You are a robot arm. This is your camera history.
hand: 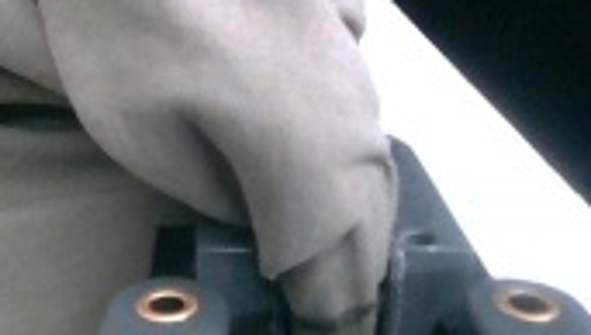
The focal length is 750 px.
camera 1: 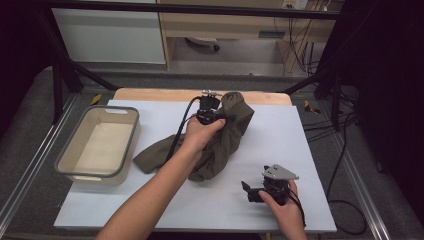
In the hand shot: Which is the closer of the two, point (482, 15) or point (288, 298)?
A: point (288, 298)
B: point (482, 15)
A: point (288, 298)
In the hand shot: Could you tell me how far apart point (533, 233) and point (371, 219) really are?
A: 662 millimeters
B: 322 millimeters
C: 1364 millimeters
B: 322 millimeters
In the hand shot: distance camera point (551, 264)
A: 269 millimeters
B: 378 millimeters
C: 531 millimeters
B: 378 millimeters
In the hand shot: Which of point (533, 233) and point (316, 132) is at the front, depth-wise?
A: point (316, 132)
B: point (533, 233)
A: point (316, 132)
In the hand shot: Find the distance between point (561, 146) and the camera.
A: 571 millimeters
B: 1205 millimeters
B: 1205 millimeters
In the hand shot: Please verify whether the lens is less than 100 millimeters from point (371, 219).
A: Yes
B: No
A: Yes
